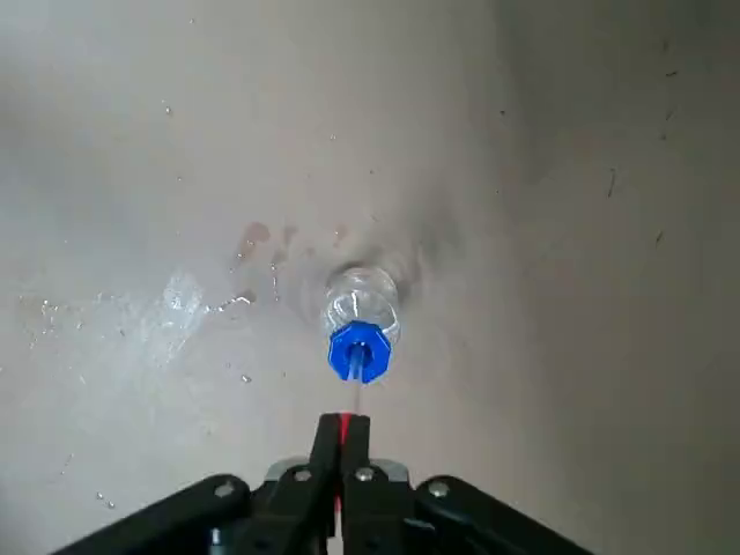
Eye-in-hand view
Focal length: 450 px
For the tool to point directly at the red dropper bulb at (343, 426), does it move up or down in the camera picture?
up
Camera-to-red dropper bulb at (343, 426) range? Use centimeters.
13.8
